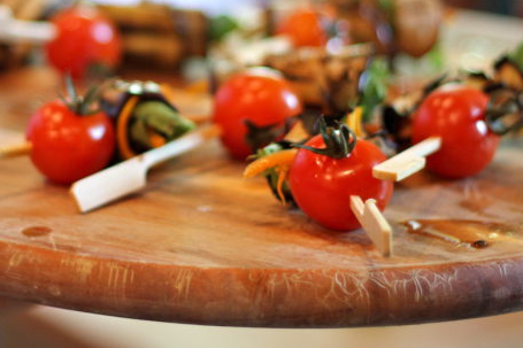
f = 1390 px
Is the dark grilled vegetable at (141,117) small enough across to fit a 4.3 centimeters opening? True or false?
true

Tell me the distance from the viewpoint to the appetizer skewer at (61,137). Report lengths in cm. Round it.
40

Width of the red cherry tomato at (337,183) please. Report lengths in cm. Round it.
3

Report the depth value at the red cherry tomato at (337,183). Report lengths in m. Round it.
0.37

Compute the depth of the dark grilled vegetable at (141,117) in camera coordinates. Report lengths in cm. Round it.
41

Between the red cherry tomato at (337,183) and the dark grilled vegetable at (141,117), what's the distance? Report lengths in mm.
71

